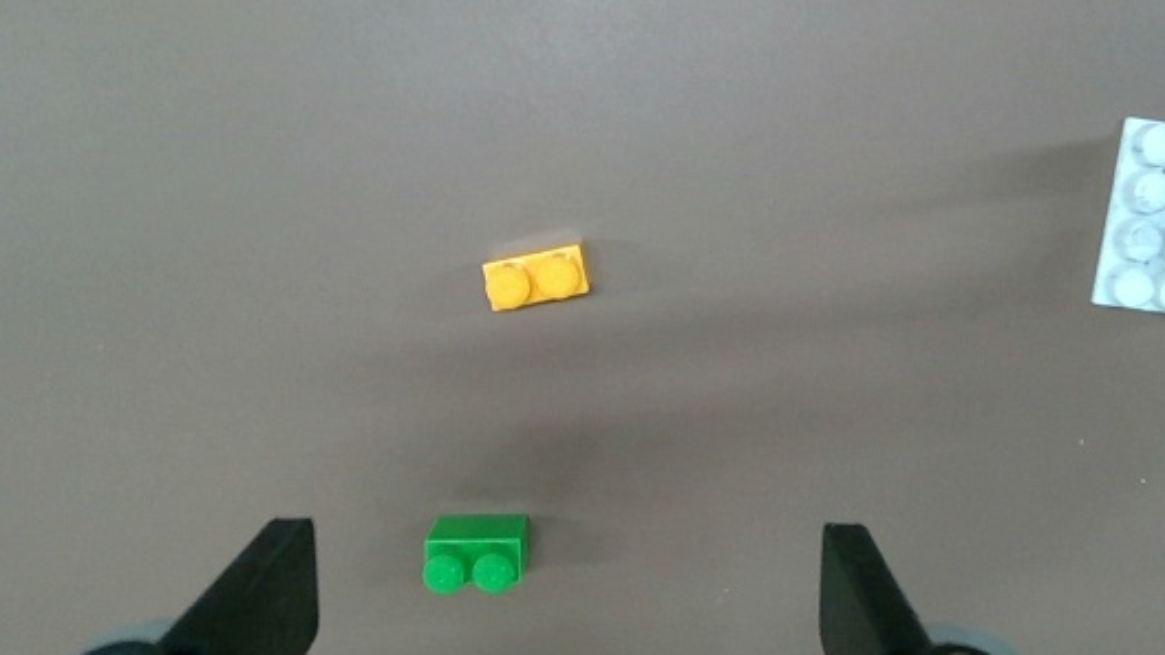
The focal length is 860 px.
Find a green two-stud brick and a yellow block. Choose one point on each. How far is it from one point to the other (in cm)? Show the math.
Green two-stud brick: pixel (479, 550), depth ≈ 56.2 cm
Yellow block: pixel (539, 276), depth ≈ 53.8 cm
Gap in the image plane ≈ 18.7 cm
Depth gap = 56.2 − 53.8 = 2.4 cm
Total distance = √(gap in the image plane² + depth gap²) = √(18.7² + 2.4²) = 18.9 cm
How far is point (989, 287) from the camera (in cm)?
58.0
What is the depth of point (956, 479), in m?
0.596
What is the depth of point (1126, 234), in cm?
56.2
